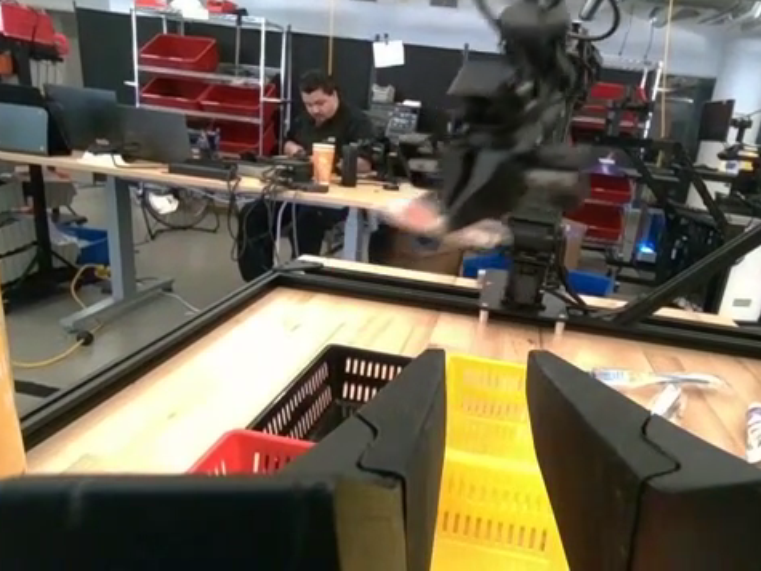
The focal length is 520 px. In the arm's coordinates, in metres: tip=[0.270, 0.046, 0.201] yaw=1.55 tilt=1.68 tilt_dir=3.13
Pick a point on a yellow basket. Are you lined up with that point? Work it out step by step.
Yellow basket: pixel (495, 536)
Spot straight below the gripper: below the image
Gap right in the image ≈ 0.047 m
Gap up in the image ≈ 0.185 m
Image right, in the arm's axes = (cos(yaw), sin(yaw)) = (cos(1.55), sin(1.55)) = (0.021, 1.000)
Image up, in the arm's axes = (-sin(yaw), cos(yaw)) = (-1.000, 0.021)
Move = gap right × image right + gap up × image up = 0.047 × (0.021, 1.000) + 0.185 × (-1.000, 0.021) = (-0.184, 0.051) m
New position = tip + move = (0.270, 0.046) + (-0.184, 0.051) = (0.086, 0.097) m
Length of the move = √((-0.184)² + 0.051²) = 0.191 m
Lined up (within 0.02 m)? 0.191 ≥ 0.02, so no
